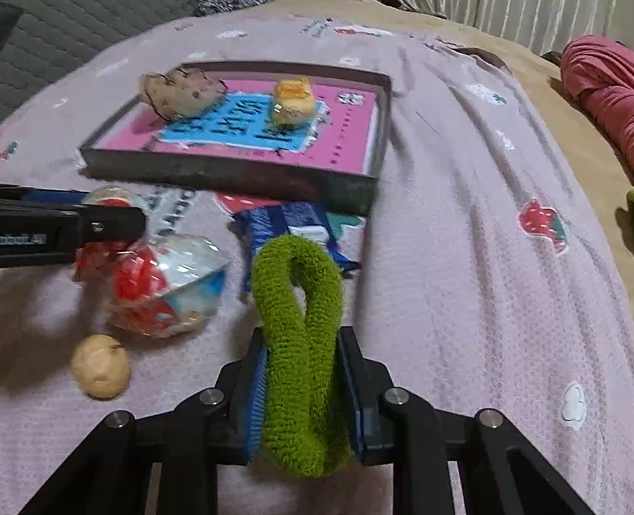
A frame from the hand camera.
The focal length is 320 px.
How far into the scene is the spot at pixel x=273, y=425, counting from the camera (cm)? 9.1
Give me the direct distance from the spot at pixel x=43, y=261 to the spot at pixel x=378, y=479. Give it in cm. 16.7
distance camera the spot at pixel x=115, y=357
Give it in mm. 130
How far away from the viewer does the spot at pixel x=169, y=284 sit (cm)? 14.0
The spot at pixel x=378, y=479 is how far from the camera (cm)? 11.7
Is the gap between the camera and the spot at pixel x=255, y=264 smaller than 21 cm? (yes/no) Yes.
